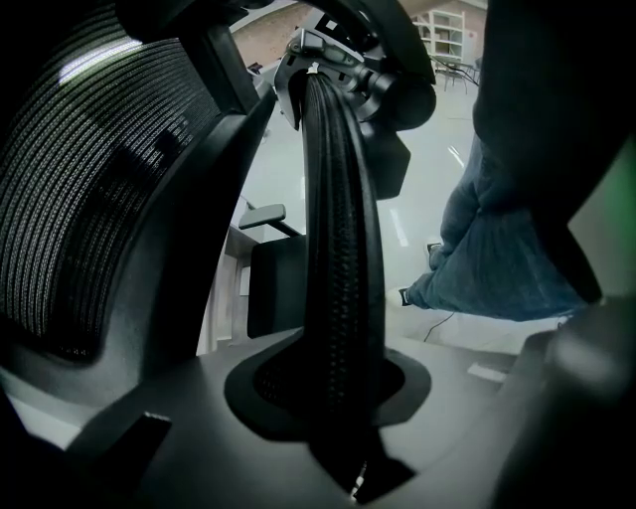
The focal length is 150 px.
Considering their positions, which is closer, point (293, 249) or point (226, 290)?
point (293, 249)

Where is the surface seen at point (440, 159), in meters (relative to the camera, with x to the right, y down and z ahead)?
(1.228, -0.972, 1.153)

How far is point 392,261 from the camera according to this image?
3.311 ft

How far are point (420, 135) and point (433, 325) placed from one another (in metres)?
2.032

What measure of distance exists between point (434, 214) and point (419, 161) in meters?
0.661

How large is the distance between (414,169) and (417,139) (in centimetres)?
58.0

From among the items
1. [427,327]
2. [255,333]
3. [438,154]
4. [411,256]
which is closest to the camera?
[255,333]

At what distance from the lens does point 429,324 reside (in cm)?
78.5

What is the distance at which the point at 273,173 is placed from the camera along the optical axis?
5.844ft

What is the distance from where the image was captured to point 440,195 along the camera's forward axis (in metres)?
1.043

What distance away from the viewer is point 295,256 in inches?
25.20

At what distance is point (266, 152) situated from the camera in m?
2.080

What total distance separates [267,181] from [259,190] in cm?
15.7

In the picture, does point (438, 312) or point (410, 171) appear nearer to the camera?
point (438, 312)

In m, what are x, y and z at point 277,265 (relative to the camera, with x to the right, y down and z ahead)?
(-0.192, 0.053, 0.656)

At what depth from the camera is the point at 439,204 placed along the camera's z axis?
3.359 ft

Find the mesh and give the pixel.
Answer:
[89, 199]

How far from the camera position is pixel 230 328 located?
2.819 ft
